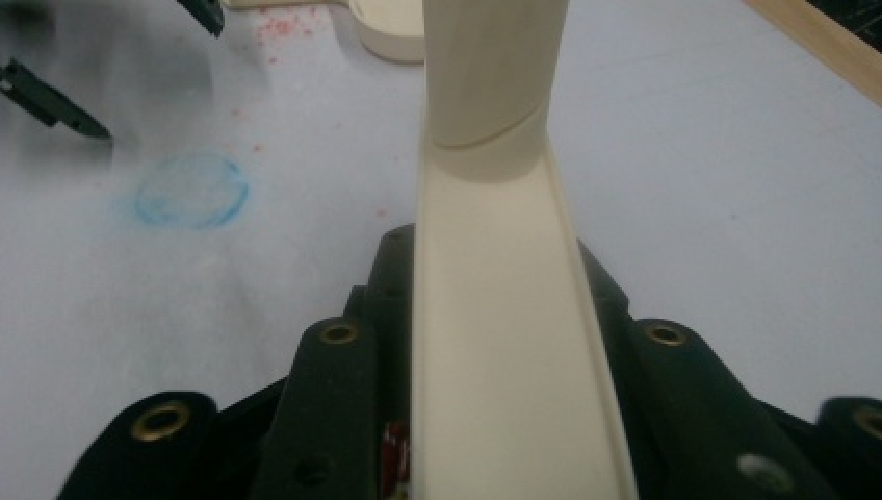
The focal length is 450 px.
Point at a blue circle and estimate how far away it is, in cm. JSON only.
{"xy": [194, 190], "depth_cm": 20.3}
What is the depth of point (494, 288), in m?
0.083
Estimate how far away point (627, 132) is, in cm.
24.6
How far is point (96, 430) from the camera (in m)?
0.148
